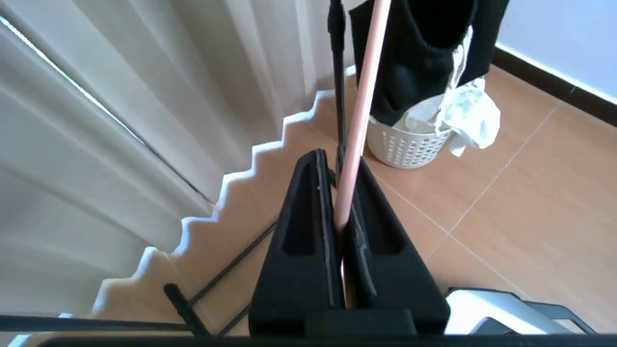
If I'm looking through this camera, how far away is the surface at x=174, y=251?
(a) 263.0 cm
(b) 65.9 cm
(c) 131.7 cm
c
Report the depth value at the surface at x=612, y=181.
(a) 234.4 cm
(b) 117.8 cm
b
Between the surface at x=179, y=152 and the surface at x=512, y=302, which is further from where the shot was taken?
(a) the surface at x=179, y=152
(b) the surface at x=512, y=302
a
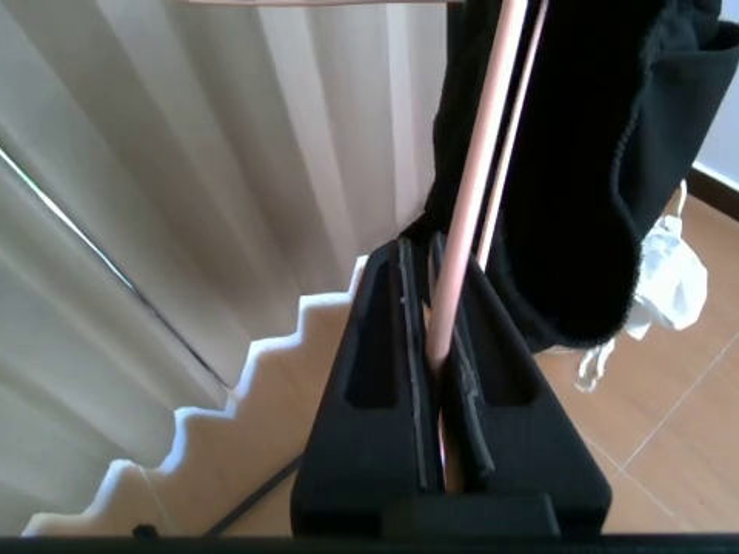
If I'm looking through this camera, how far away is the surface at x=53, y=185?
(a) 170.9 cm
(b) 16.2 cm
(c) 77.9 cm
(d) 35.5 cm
c
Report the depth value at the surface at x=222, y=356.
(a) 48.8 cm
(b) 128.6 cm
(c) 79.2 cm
b
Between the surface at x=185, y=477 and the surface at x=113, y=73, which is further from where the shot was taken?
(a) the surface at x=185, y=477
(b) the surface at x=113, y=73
a
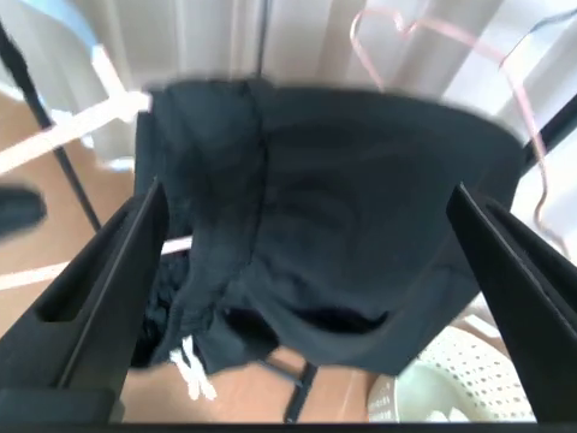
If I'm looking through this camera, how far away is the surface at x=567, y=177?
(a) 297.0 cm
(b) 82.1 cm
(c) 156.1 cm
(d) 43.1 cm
b
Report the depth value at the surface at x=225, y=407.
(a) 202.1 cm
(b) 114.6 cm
b
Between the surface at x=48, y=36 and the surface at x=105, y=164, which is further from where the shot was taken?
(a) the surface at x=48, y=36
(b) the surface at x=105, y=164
b
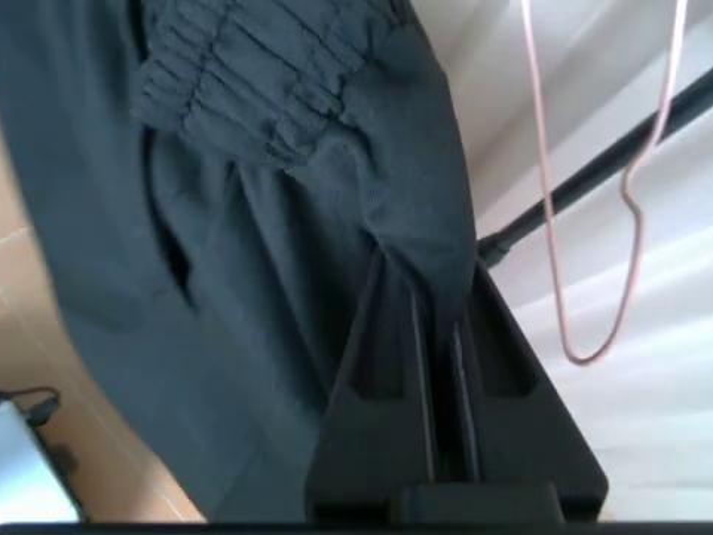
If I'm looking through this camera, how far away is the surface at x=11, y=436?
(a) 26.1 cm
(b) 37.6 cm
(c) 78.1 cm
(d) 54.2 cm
c
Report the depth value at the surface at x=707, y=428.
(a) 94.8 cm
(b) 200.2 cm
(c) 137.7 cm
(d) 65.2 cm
a
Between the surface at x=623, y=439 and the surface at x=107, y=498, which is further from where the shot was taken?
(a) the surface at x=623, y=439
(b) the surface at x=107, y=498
a
